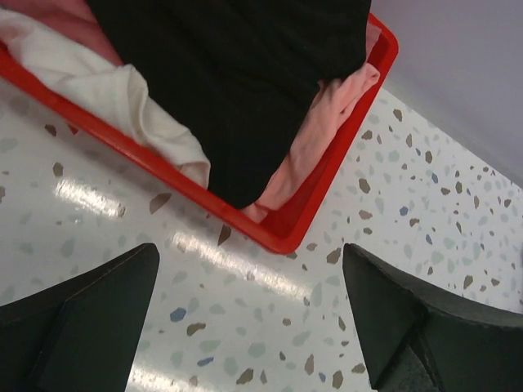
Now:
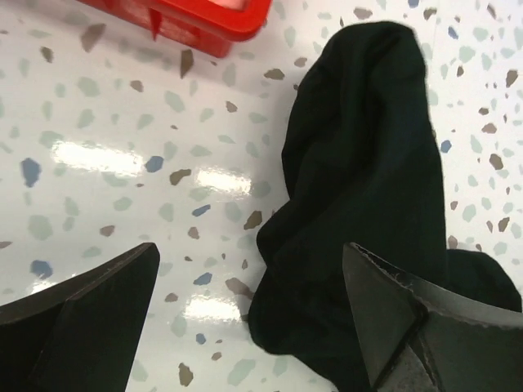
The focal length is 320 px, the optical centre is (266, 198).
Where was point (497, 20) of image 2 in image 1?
[461, 234]
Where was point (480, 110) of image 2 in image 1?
hidden
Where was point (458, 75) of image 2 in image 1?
[429, 274]
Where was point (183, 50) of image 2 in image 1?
[225, 223]
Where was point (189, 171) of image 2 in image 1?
[204, 325]
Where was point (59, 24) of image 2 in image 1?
[137, 189]
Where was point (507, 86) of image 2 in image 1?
[464, 288]
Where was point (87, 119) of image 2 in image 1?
hidden
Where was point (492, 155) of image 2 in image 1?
hidden
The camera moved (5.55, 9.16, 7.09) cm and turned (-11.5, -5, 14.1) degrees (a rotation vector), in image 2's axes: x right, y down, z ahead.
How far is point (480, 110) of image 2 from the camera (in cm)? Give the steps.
In image 1: hidden, so can't triangulate
Depth ≈ 35.0 cm
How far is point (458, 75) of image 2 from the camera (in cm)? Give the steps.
In image 1: (429, 274)
Lens distortion: small
Without the rotation = (429, 274) rotated by (11.5, 5, -14.1) degrees = (469, 165)
Shift in y = 165 - 75 = 90 px
Pixels from centre = 165 - 198 = -33 px
Depth = (focal length * move down - pixels from centre * move ahead) / shift = (320 * 9.16 - (-33) * 7.09) / 90 = (2931.2 - (-233.97)) / 90 = 3165.17 / 90 = 35.2 cm
